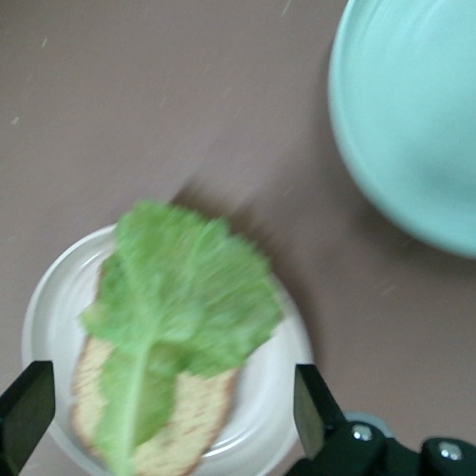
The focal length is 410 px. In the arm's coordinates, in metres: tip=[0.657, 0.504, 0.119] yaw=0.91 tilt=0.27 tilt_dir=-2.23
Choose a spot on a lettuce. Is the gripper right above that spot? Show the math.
Lettuce: at (183, 305)
Spot straight below the gripper: (223, 307)
Gap right in the picture ≈ -0.023 m
Gap up in the picture ≈ 0.002 m
Picture right, in the arm's axes = (cos(yaw), sin(yaw)) = (cos(0.91), sin(0.91)) = (0.614, 0.790)
Picture up, in the arm's axes = (-sin(yaw), cos(yaw)) = (-0.790, 0.614)
Move = gap right × picture right + gap up × picture up = -0.023 × (0.614, 0.790) + 0.002 × (-0.790, 0.614) = (-0.016, -0.017) m
New position = tip + move = (0.657, 0.504) + (-0.016, -0.017) = (0.641, 0.487) m
Distance to move = √((-0.016)² + (-0.017)²) = 0.023 m
Lined up (within 0.02 m)? 0.023 ≥ 0.02, so no
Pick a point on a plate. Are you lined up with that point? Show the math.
Plate: at (279, 386)
Spot straight below the gripper: (223, 307)
Gap right in the picture ≈ 0.032 m
Gap up in the picture ≈ -0.060 m
Picture right, in the arm's axes = (cos(yaw), sin(yaw)) = (cos(0.91), sin(0.91)) = (0.614, 0.790)
Picture up, in the arm's axes = (-sin(yaw), cos(yaw)) = (-0.790, 0.614)
Move = gap right × picture right + gap up × picture up = 0.032 × (0.614, 0.790) + (-0.060) × (-0.790, 0.614) = (0.067, -0.012) m
New position = tip + move = (0.657, 0.504) + (0.067, -0.012) = (0.724, 0.492) m
Distance to move = √(0.067² + (-0.012)²) = 0.068 m
Lined up (within 0.02 m)? 0.068 ≥ 0.02, so no
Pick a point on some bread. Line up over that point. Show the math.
Bread: at (183, 434)
Spot straight below the gripper: (223, 307)
Gap right in the picture ≈ -0.032 m
Gap up in the picture ≈ -0.096 m
Picture right, in the arm's axes = (cos(yaw), sin(yaw)) = (cos(0.91), sin(0.91)) = (0.614, 0.790)
Picture up, in the arm's axes = (-sin(yaw), cos(yaw)) = (-0.790, 0.614)
Move = gap right × picture right + gap up × picture up = -0.032 × (0.614, 0.790) + (-0.096) × (-0.790, 0.614) = (0.056, -0.084) m
New position = tip + move = (0.657, 0.504) + (0.056, -0.084) = (0.713, 0.420) m
Distance to move = √(0.056² + (-0.084)²) = 0.101 m
Lined up before the move (within 0.02 m)? 0.101 ≥ 0.02, so no
